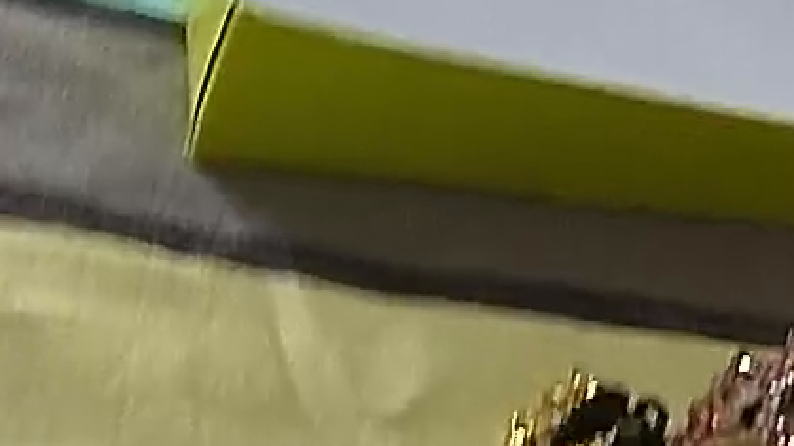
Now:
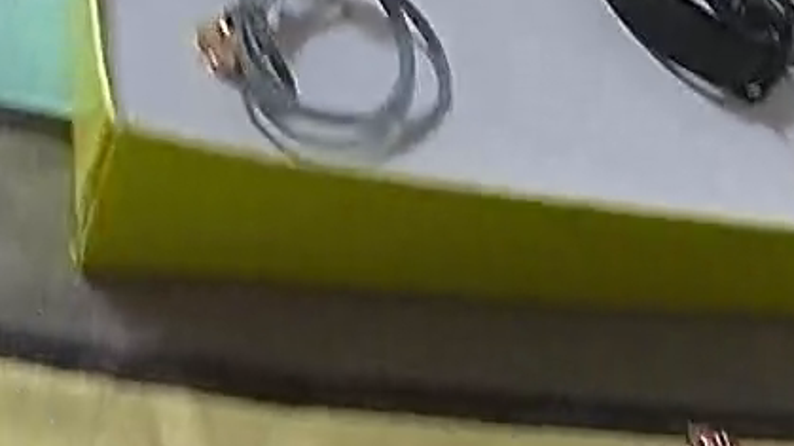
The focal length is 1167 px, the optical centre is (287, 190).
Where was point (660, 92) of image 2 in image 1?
[754, 17]
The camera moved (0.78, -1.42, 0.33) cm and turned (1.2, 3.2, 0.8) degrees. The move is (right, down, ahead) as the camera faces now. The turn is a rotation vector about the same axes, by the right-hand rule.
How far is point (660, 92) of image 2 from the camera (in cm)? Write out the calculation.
Same point in image 1: (754, 17)
Lens distortion: too large to triangulate
Estimated depth ≈ 28.9 cm
